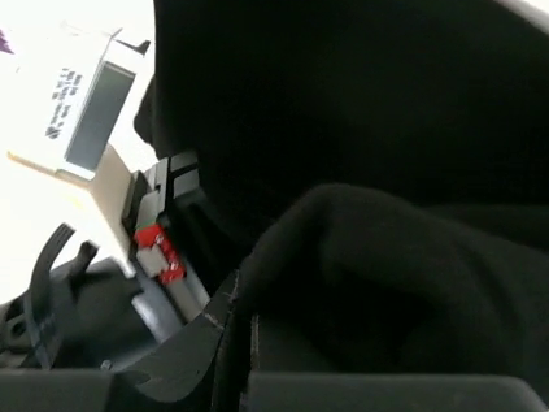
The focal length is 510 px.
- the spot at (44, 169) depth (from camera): 0.137 meters.
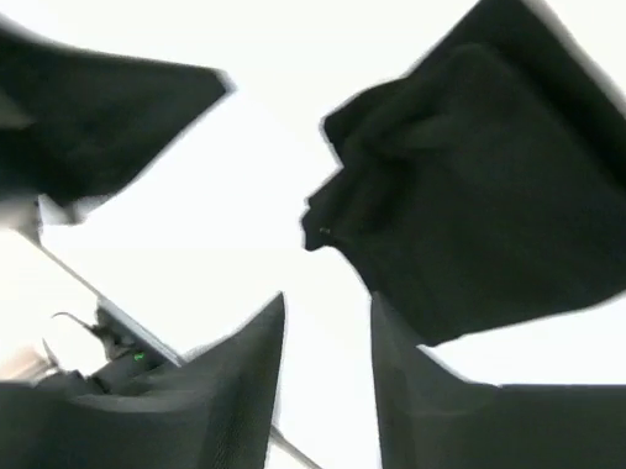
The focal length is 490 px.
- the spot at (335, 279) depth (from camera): 0.377 meters.
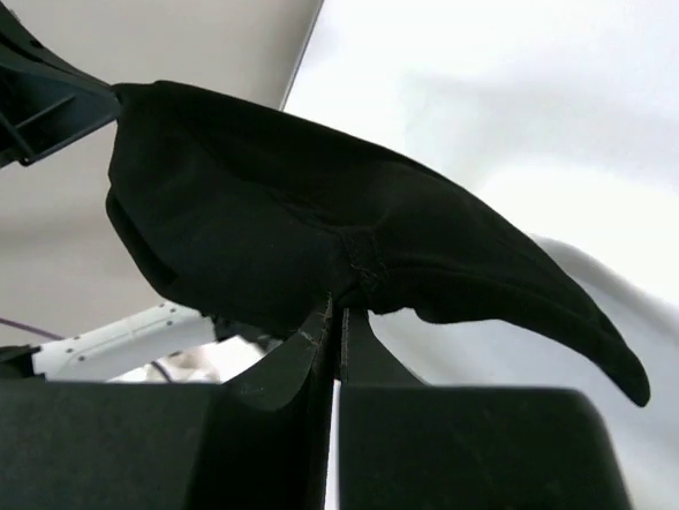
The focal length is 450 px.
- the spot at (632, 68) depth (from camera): 0.396 meters.
